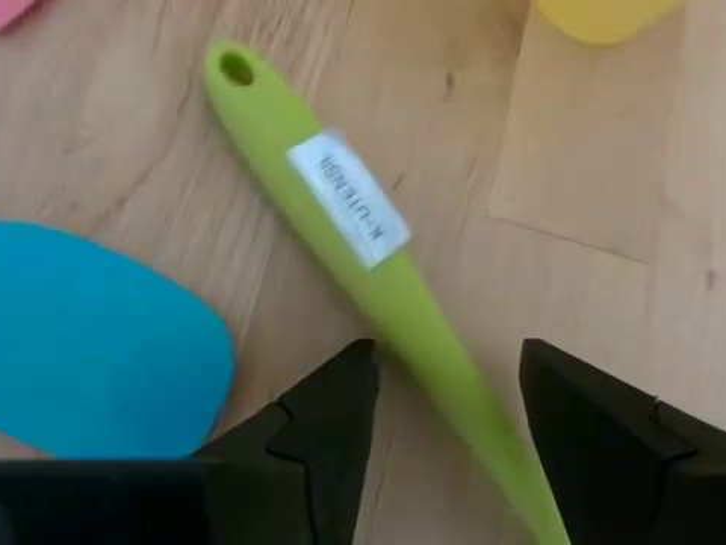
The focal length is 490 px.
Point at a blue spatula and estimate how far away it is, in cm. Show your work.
Position in the image: (55, 341)
Edges: (25, 443), (92, 243)
Size in the image = sqrt((92 - 25)^2 + (443 - 243)^2) = 211 px
Real size ≈ 3.4 cm
Distance = focal length * real size / size in the image = 490 * 3.4 / 211 = 7.9 cm
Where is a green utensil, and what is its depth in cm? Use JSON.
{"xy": [365, 256], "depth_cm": 9.0}
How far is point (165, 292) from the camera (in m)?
0.09
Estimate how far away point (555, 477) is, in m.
0.09
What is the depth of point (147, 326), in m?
0.09
